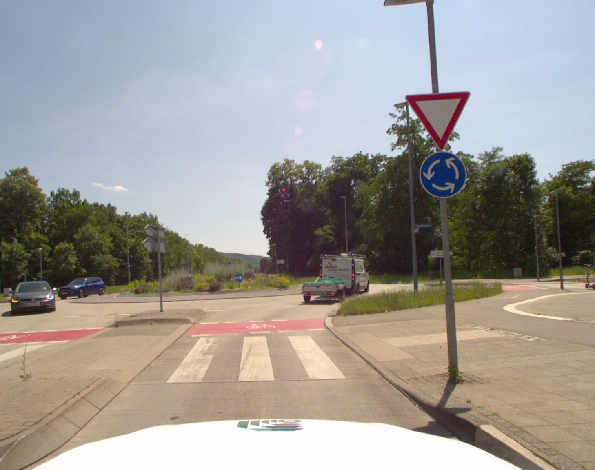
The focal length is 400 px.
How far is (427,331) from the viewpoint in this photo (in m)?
8.48

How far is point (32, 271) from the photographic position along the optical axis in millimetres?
50812

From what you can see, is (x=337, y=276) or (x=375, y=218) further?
(x=375, y=218)

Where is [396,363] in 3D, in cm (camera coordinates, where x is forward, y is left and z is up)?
(576, -142, -186)

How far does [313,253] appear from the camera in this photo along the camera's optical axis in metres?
71.8

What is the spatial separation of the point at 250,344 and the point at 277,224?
6268 centimetres

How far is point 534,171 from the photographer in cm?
4306

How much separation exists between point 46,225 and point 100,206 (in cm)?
1110

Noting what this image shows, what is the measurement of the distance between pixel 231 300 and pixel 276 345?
37.5 ft

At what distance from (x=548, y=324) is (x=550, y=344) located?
2.43 meters

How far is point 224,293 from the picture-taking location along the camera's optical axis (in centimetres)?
2290

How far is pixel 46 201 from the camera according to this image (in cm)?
5939

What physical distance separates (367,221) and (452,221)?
35.8 feet

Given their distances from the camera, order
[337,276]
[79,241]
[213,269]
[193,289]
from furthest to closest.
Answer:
[79,241], [213,269], [193,289], [337,276]

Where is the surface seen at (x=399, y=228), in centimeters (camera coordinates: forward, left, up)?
(4743, -1159, 55)

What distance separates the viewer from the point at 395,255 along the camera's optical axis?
49063mm

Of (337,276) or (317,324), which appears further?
(337,276)

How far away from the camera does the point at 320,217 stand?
70185 mm

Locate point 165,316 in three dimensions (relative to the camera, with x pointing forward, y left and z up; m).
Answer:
(11.61, 4.06, -2.46)

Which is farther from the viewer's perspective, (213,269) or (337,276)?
(213,269)

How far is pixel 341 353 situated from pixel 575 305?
333 inches

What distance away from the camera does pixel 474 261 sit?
4986 cm

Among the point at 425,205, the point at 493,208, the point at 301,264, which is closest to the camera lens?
the point at 493,208
